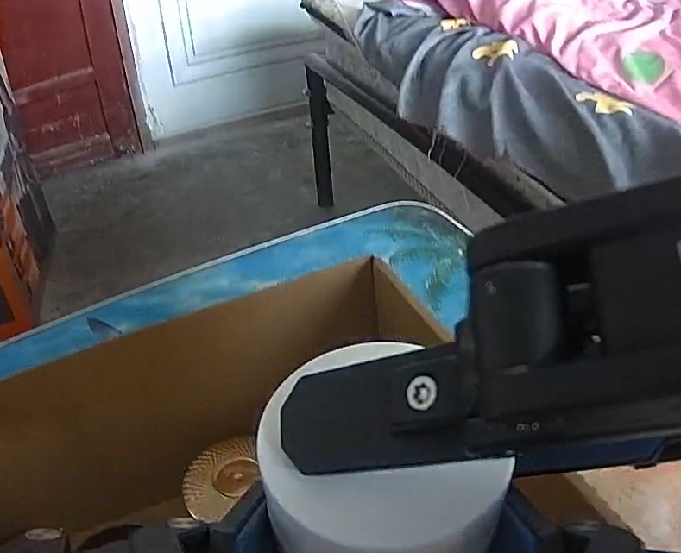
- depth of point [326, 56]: 4.4 feet
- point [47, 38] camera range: 5.6 feet
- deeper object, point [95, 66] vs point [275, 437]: Point [95, 66]
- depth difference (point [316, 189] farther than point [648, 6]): 3.0 feet
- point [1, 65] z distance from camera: 4.3 feet
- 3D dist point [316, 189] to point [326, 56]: 1.3 feet
